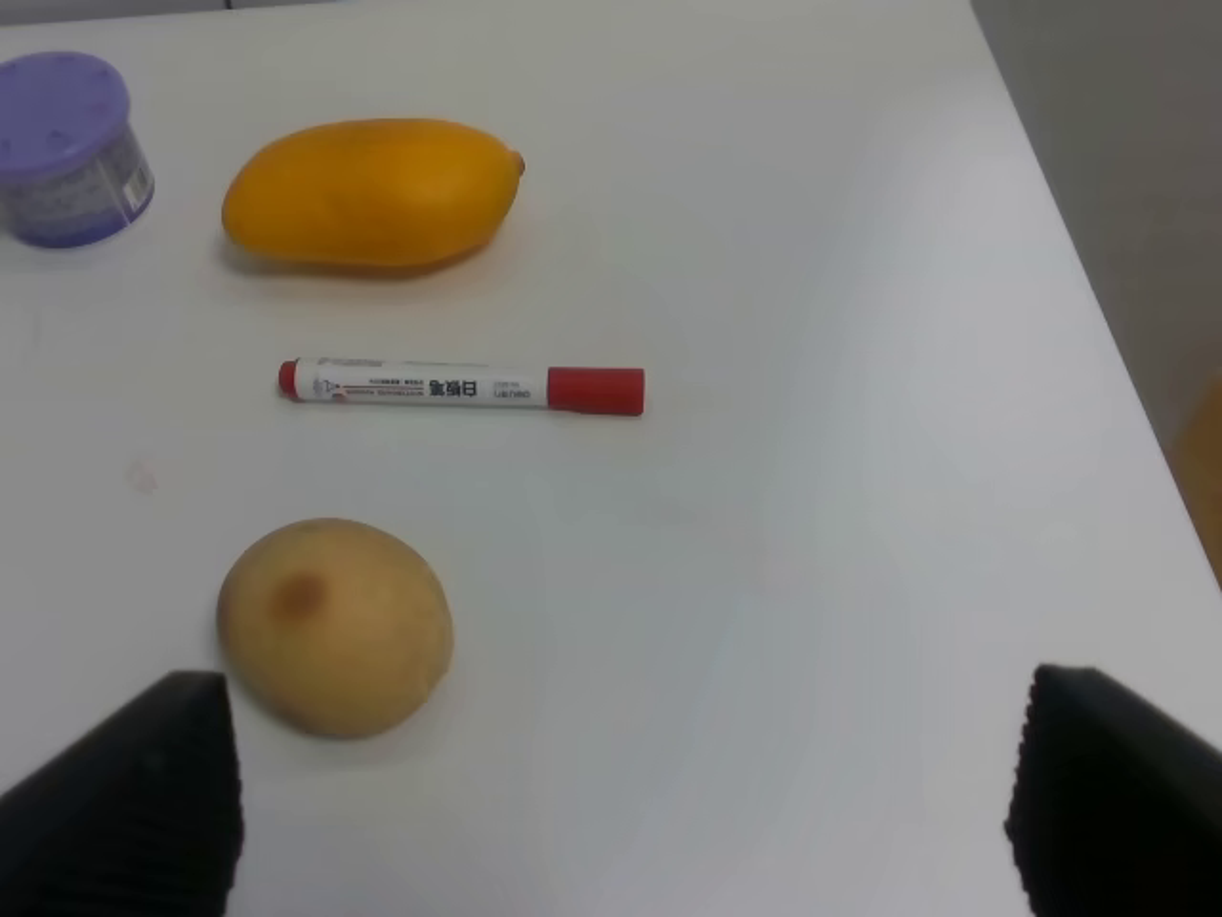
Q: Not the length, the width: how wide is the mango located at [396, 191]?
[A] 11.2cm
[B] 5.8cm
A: [B] 5.8cm
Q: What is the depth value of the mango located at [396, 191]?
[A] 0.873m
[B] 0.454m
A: [B] 0.454m
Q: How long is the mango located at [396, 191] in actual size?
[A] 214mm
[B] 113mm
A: [B] 113mm
